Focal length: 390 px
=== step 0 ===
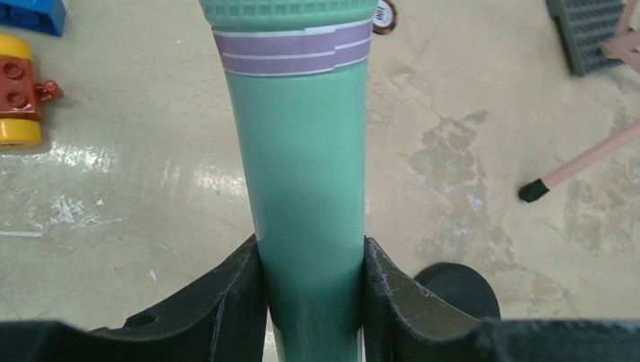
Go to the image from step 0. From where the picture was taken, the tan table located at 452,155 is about 37.4 centimeters away.
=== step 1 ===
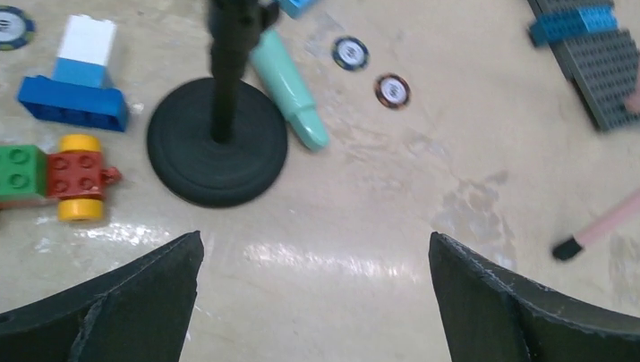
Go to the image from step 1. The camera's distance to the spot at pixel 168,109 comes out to 31.4 centimeters.
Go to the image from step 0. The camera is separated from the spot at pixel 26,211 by 24.1 centimeters.
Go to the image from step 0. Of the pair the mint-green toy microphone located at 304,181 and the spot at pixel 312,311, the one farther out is the spot at pixel 312,311.
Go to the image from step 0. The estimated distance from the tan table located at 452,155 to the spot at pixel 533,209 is 12.5 centimeters.
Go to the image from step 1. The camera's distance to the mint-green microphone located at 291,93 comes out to 33.1 centimeters.
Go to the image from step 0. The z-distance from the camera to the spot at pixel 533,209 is 41.4 centimeters.
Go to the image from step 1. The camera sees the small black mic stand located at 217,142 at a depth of 31.6 centimeters.
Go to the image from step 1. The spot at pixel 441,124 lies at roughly 39.9 centimeters from the camera.
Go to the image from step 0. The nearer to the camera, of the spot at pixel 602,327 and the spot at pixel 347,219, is the spot at pixel 602,327.
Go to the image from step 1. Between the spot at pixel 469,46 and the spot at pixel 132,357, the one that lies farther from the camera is the spot at pixel 469,46.
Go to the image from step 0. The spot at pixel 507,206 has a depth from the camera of 39.9 centimeters.
